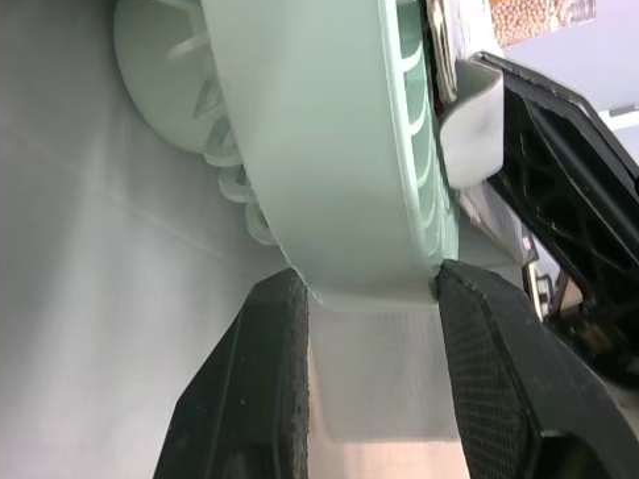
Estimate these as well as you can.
Please identify which of pixel [514, 198] and pixel [403, 220] is nearest the camera.
Answer: Pixel [403, 220].
Compute the depth of pixel [526, 166] in camera coordinates. Answer in centimeters.
Answer: About 12.8cm.
Looking at this photo, what's the depth of pixel [492, 282], in centimeters?
Answer: About 7.8cm.
Please tell me whether pixel [428, 279] or pixel [52, 130] is farther from the camera.
Answer: Pixel [52, 130].
If I'm looking through this camera, how far away is pixel [50, 317], in centimeters?
Answer: About 11.8cm.
